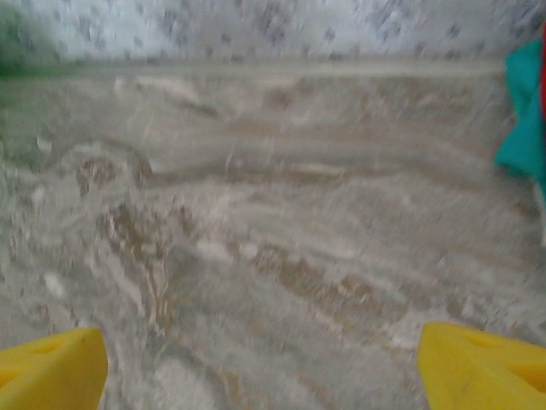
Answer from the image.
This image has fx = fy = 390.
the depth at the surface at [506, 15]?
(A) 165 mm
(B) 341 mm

B

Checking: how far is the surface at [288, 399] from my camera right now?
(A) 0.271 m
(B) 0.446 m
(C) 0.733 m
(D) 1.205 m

A

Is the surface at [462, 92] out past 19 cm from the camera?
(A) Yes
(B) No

A

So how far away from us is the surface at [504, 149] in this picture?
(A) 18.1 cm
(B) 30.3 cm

B

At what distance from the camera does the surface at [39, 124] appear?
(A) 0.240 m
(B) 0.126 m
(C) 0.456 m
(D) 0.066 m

C

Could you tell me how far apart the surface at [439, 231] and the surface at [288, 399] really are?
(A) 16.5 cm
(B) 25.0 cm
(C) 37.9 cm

A

